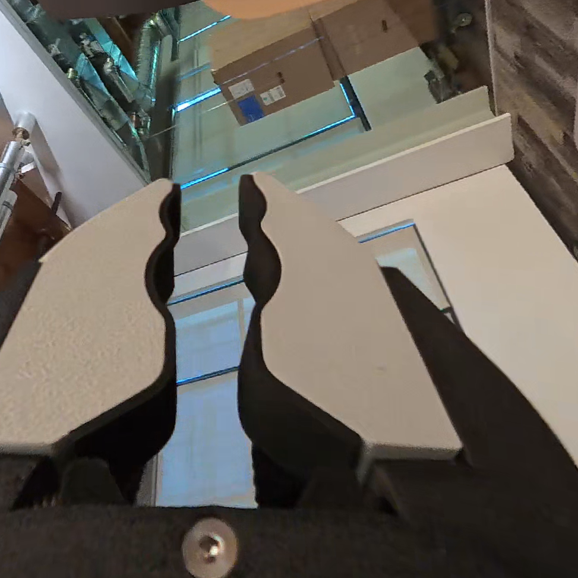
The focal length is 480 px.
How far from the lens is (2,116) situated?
265.6cm

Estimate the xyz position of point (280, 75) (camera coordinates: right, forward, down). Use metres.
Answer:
(-0.072, 3.042, -1.435)

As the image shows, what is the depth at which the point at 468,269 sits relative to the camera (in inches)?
123.86

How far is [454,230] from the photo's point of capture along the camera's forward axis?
331.7cm

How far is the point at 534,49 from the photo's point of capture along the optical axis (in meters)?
2.419

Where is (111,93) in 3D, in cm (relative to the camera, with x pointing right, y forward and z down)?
(-164.6, 397.6, -179.7)

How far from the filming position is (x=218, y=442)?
10.491 feet

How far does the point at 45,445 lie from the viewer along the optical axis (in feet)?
0.204

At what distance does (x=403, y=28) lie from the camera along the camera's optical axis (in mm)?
2980

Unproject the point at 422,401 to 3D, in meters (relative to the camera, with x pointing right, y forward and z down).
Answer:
(0.018, 0.076, 0.015)

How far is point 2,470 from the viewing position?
0.059 meters

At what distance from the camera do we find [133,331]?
78 mm
